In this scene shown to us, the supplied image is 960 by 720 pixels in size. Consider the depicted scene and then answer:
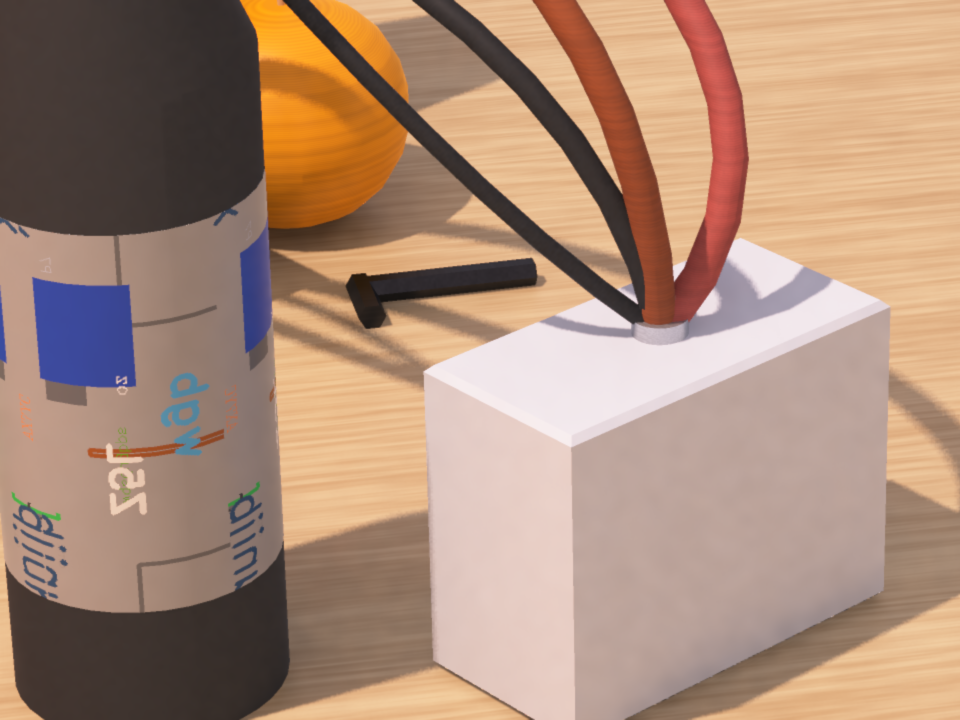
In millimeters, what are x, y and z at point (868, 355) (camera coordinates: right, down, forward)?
(106, -1, 1138)

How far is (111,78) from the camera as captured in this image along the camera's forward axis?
3.395 feet

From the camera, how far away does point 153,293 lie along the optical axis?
3.479 ft

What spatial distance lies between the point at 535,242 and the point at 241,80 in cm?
9.6

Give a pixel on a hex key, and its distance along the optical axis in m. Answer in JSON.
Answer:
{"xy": [434, 284], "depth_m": 1.352}

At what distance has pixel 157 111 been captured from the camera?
40.90 inches

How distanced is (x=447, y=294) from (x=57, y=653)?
0.28 metres

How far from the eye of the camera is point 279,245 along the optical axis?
4.571 feet

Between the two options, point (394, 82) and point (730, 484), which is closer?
point (730, 484)

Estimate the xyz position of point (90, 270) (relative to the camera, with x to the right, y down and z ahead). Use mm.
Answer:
(-99, -23, 1056)

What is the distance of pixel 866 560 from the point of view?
1.17 meters

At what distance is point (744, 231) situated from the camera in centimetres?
139.5

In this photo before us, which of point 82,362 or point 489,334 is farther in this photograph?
point 489,334

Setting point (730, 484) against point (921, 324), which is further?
point (921, 324)

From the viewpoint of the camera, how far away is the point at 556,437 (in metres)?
1.07

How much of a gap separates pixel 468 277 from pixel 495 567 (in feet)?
0.84

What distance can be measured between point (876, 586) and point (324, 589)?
157mm

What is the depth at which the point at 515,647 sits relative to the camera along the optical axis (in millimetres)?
1117
